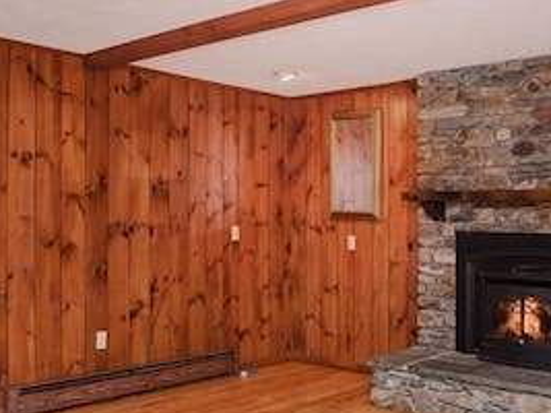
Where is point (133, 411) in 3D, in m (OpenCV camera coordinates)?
(-0.91, 1.33, 4.52)

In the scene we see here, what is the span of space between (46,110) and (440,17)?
2.55 metres

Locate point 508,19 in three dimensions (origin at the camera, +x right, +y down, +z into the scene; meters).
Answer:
(1.24, -0.99, 3.67)

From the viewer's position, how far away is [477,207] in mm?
4772

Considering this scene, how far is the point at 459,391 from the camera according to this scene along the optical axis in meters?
4.14

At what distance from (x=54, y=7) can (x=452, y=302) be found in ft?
10.4

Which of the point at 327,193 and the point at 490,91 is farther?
the point at 327,193

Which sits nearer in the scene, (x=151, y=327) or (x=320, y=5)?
(x=320, y=5)

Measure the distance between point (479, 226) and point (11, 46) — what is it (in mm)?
3241

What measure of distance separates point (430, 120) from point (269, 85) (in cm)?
136

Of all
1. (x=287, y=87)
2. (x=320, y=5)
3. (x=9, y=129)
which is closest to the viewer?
(x=320, y=5)

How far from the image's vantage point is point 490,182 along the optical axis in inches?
184

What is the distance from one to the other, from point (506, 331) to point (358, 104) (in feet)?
7.32

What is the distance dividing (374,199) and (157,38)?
2204 mm

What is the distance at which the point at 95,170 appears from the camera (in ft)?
16.0

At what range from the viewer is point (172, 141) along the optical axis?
5.36 meters

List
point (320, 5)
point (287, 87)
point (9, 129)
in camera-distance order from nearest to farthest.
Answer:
point (320, 5), point (9, 129), point (287, 87)

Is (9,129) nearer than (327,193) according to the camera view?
Yes

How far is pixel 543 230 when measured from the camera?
443 centimetres

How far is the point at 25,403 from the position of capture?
4.38 metres

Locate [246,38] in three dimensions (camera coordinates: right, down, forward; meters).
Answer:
(-0.16, -0.99, 4.19)

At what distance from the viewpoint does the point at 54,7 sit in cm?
369

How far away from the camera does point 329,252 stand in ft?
19.3
